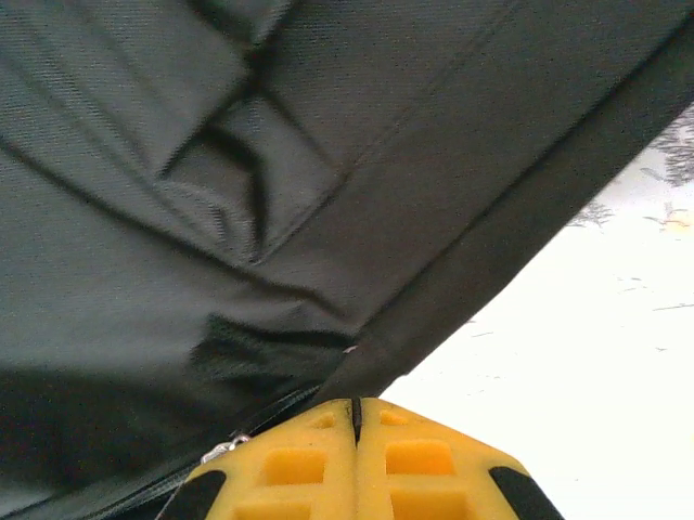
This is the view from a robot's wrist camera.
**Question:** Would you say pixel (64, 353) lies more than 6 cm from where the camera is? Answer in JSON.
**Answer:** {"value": true}

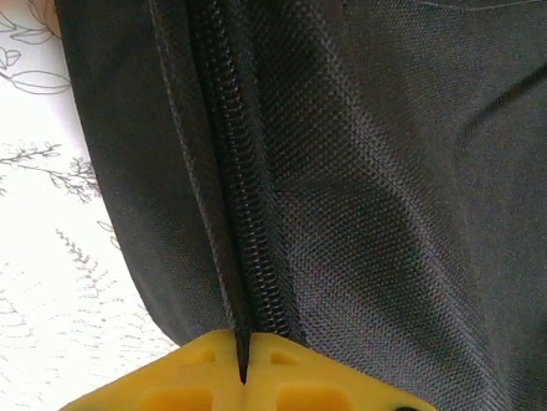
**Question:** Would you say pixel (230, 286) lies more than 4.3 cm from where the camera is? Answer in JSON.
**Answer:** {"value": true}

